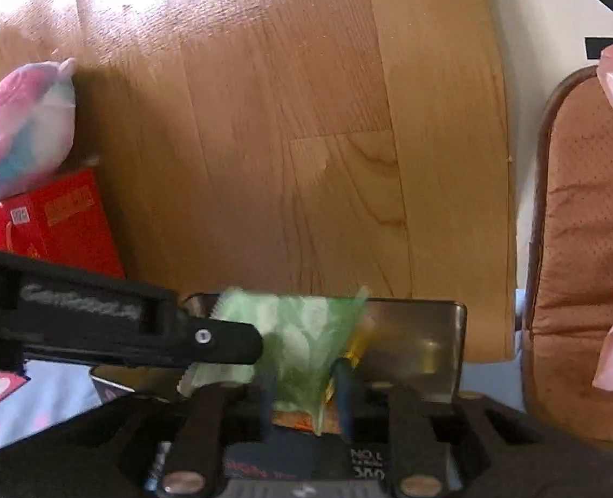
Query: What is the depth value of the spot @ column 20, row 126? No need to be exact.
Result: 305 millimeters
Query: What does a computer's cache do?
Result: It keeps frequently used data close at hand so it can be accessed faster.
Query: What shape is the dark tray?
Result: Rectangular
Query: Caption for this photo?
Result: Gripper over a tray holding a green packet
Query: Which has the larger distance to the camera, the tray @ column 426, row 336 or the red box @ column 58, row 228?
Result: the red box
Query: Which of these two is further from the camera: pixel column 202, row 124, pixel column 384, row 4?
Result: pixel column 202, row 124
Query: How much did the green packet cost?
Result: Can't tell from the photo
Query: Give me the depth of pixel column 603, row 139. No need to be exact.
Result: 230 millimeters
